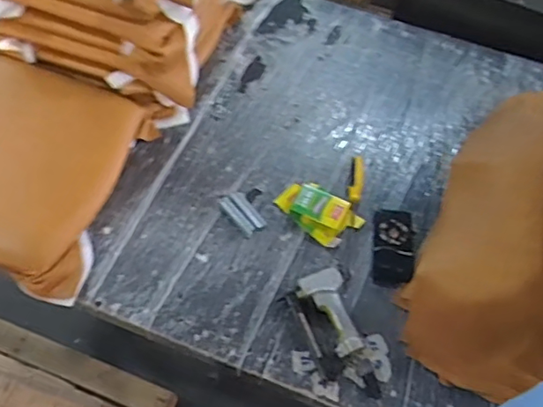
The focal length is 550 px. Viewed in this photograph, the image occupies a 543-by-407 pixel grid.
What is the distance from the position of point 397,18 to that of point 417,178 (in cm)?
51.5

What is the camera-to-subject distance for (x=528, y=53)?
1.455 m

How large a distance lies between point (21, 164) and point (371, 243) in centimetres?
75.8

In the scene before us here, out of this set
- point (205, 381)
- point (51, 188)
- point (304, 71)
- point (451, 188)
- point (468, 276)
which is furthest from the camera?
point (205, 381)

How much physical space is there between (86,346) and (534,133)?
1378 millimetres

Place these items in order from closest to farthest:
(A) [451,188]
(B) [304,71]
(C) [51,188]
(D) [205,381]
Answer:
(A) [451,188] < (C) [51,188] < (B) [304,71] < (D) [205,381]

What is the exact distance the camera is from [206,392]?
5.547 feet

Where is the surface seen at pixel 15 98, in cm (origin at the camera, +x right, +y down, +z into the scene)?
(-55.2, -22.7, 119.5)

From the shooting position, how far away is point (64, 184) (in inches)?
47.53

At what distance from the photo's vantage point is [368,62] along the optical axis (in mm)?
1421

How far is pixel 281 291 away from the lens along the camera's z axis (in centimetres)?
108.7

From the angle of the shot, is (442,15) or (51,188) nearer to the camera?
(51,188)

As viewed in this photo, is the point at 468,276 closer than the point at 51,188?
Yes

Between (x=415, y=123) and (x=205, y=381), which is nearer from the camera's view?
(x=415, y=123)

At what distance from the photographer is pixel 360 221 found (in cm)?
116.7

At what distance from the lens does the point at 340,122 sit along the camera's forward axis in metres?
1.327

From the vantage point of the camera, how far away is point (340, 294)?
1.058 m

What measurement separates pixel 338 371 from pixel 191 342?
0.274 meters

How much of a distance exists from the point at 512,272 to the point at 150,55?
2.644ft

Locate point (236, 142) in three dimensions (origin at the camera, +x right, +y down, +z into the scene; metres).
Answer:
(-0.080, -0.141, 1.276)

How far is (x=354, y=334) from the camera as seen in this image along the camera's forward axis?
1.026 m

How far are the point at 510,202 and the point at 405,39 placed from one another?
0.595m

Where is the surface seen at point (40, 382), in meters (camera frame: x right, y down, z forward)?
(-0.659, 0.513, 1.586)
